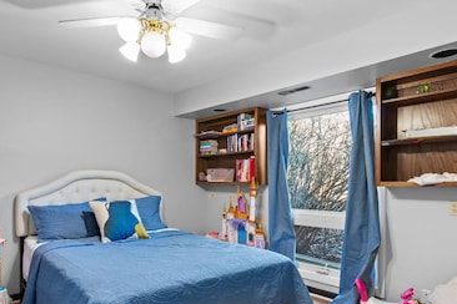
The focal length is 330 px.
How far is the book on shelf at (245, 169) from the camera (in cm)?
396.7
